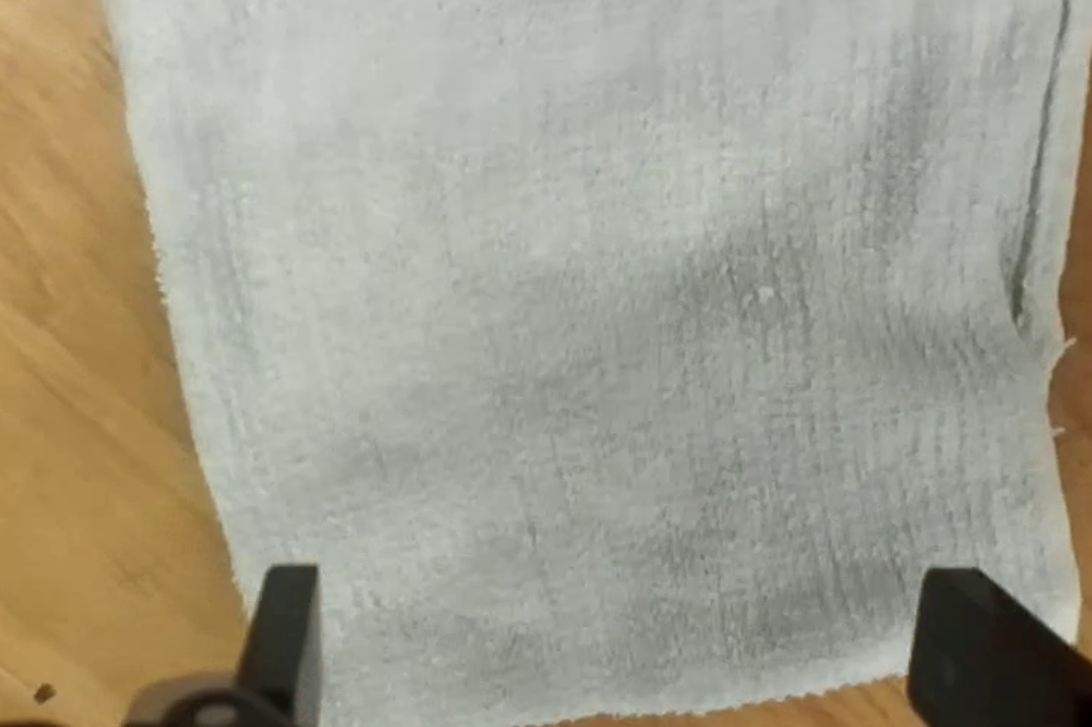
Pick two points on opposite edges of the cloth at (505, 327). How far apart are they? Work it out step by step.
True span: about 21.3 cm
Opposite edges: (171, 327), (1060, 327)
Span in pixels = 1060 - 171 = 889 px
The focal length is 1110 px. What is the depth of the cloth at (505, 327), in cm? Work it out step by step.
Depth = focal length * true span / span in pixels = 1110 * 21.3 / 889 = 26.6 cm
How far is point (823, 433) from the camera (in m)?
0.279
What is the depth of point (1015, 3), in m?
0.244
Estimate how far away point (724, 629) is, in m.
0.296
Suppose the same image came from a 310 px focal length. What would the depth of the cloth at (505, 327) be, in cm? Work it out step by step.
Depth = focal length * true span / span in pixels = 310 * 21.3 / 889 = 7.4 cm
